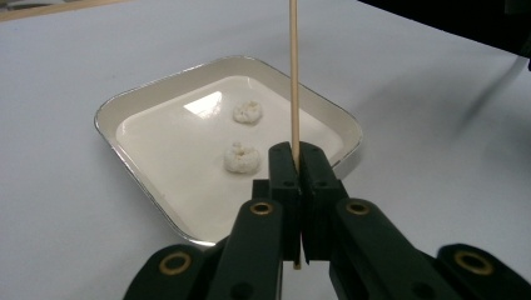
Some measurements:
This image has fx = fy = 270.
measured distance the white tray at (167,126) to the white puff at (242,156) (metres)	0.070
estimated width of the white puff at (242,156) (metres)	0.023
the white puff at (242,156) distance to camera (metres)	0.178
